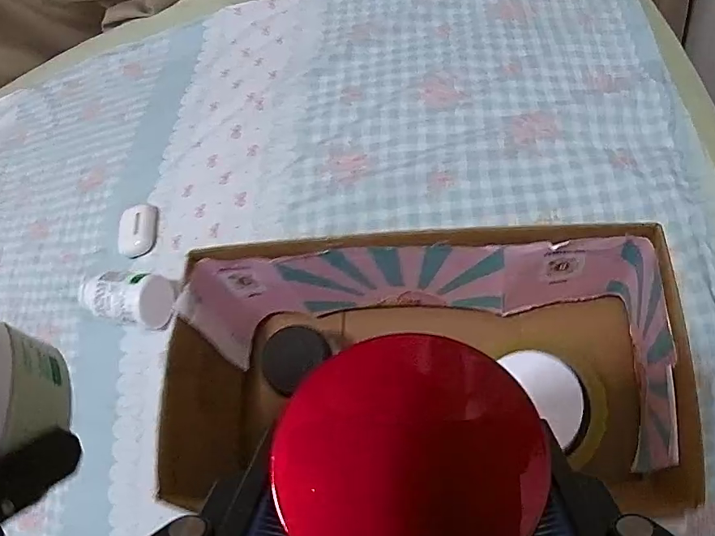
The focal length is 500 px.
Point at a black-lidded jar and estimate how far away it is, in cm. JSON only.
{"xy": [296, 358], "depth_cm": 32.8}
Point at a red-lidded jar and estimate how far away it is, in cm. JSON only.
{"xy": [412, 469], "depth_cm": 8.4}
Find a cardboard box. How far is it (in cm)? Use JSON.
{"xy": [209, 368], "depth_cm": 32.7}
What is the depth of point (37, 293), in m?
0.469
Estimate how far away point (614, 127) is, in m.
0.400
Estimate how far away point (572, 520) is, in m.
0.079
